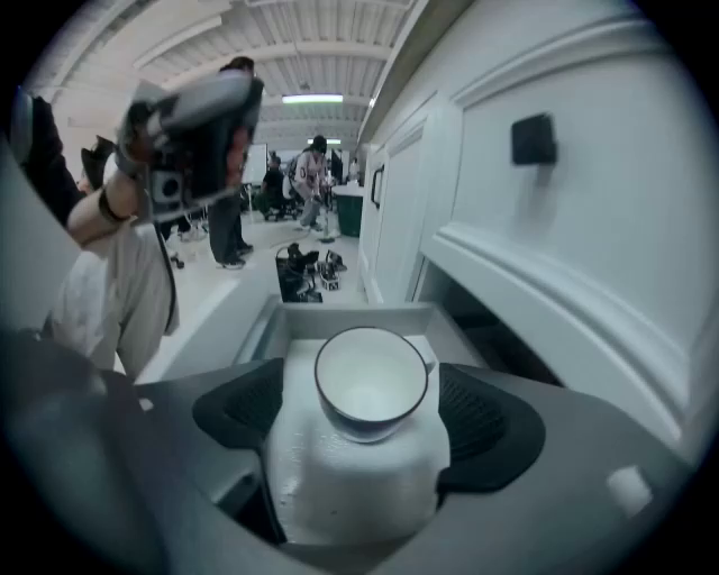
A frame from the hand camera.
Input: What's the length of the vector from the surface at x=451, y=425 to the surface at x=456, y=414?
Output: 0.9 cm
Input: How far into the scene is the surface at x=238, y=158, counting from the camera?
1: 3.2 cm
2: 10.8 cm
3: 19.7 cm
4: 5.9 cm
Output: 2
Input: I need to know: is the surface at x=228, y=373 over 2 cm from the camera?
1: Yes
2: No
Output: 1
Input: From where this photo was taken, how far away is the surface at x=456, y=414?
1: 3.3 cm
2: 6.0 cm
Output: 2
